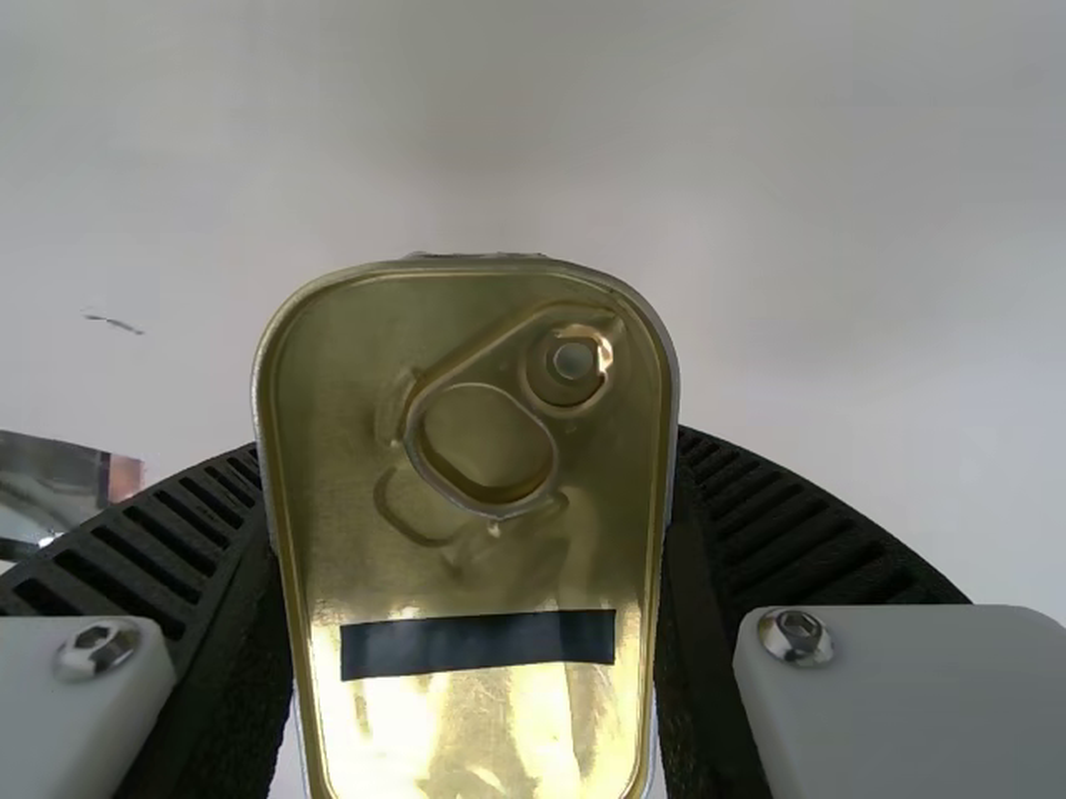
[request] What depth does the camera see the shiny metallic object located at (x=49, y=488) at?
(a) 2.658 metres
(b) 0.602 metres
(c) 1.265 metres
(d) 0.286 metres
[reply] (d) 0.286 metres
